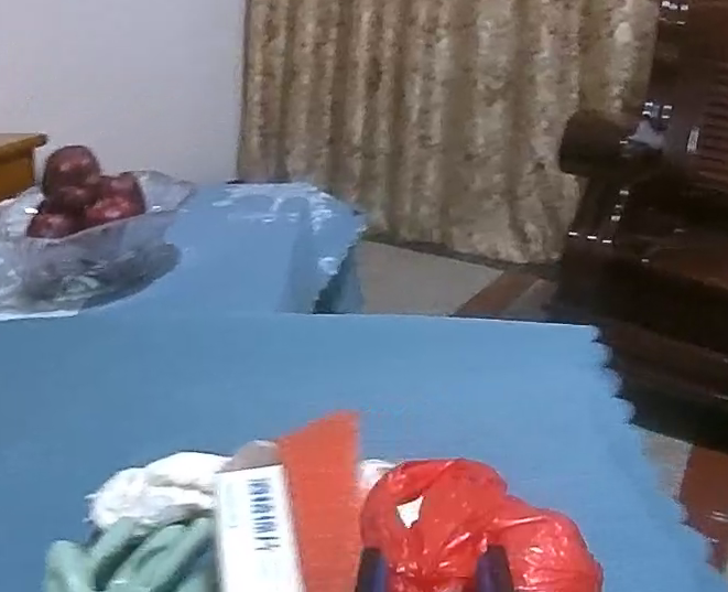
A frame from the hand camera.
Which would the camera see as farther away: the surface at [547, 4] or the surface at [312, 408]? The surface at [547, 4] is the farther one.
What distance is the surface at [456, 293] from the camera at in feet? About 6.7 ft.
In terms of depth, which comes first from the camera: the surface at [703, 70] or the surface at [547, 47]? It's the surface at [703, 70].
